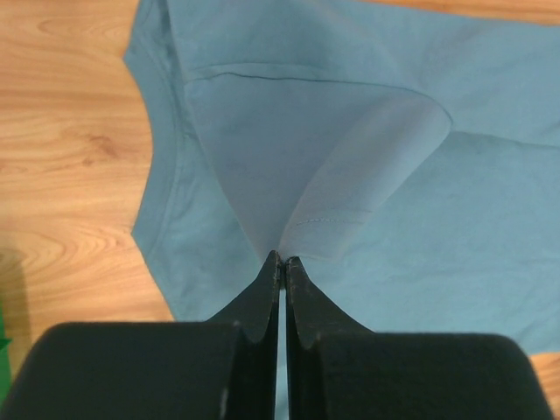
When the cloth near 350,149 and the spot at 494,82 are compared by camera distance, the farther is the spot at 494,82.
Taking the spot at 371,130 as the reference, the spot at 535,356 is farther away by 14 centimeters.
A straight line from the cloth near 350,149 to the spot at 136,95 would be 19 centimeters long.
Measured from the camera, the spot at 314,126 is 31 centimeters away.
The distance from the camera to the spot at 475,76 is 34 centimeters.
Seen from the camera, the spot at 136,95 lies at a depth of 29 centimeters.
The photo places the spot at 306,19 at a depth of 29 centimeters.
The distance from the spot at 475,76 to the spot at 306,19 is 18 centimeters.
